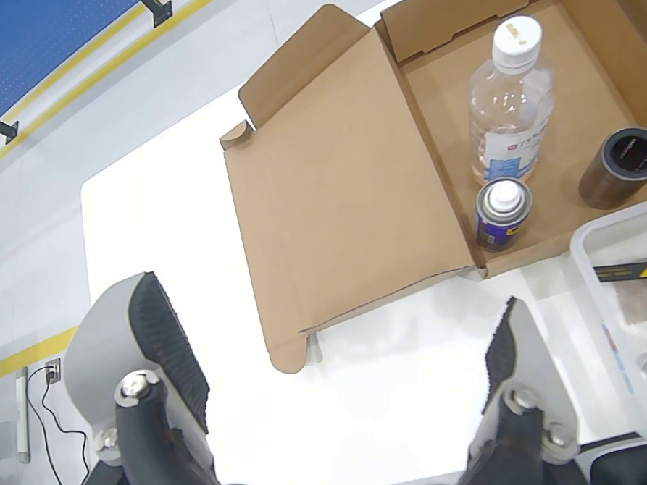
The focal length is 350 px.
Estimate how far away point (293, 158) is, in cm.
44.9
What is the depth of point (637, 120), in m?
0.341
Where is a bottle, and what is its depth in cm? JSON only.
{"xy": [511, 113], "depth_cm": 25.7}
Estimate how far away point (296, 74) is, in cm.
43.2
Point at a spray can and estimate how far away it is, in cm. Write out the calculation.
Pixel: (503, 213)
Edges: (476, 214), (529, 214)
Size in the image = 529 - 476 = 53 px
Real size ≈ 4.2 cm
Depth = focal length * real size / size in the image = 350 * 4.2 / 53 = 27.7 cm
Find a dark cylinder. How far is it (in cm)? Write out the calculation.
Pixel: (623, 173)
Edges: (601, 146), (640, 189)
Size in the image = sqrt((640 - 601)^2 + (189 - 146)^2) = 58 px
Real size ≈ 5.0 cm
Depth = focal length * real size / size in the image = 350 * 5.0 / 58 = 30.2 cm
